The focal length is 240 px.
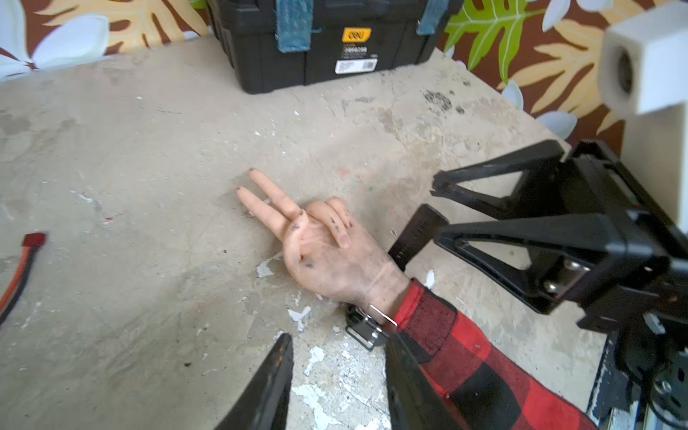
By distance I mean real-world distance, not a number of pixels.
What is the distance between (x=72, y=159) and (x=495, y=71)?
2.530 ft

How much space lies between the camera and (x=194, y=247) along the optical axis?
0.250 meters

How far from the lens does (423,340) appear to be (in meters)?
0.188

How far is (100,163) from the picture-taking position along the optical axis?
0.275 metres

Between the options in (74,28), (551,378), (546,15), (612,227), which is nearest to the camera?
(612,227)

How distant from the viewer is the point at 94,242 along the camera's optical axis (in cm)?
23.5

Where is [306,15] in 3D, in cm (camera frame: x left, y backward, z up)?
(4.4, -30.5, 23.1)

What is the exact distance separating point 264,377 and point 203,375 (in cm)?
18.0

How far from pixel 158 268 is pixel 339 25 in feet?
1.206

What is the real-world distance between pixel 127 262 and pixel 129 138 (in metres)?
0.157

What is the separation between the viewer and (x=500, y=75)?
562 millimetres

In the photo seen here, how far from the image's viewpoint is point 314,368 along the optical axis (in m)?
0.219

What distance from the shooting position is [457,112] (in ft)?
1.494

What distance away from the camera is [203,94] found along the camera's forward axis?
356 millimetres

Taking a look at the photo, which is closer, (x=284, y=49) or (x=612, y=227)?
(x=612, y=227)

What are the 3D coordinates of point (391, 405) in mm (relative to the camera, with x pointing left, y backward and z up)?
(-18, -86, -65)

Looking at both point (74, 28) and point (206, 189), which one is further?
point (74, 28)

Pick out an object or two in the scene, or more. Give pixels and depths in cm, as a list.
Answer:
- checked sleeve (484, 372): 17.8 cm
- table (148, 186): 27.2 cm
